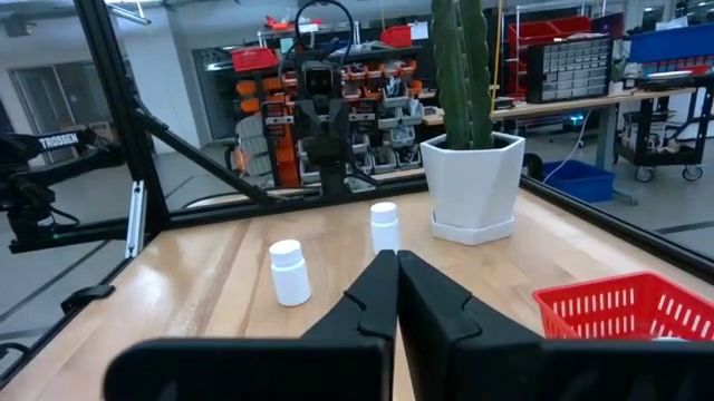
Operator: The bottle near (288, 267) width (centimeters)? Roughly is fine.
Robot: 4 cm
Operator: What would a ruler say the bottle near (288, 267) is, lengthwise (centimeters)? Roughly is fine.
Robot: 8 cm
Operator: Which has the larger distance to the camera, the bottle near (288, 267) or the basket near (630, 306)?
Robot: the bottle
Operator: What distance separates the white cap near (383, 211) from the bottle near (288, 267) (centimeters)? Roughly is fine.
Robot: 16 cm
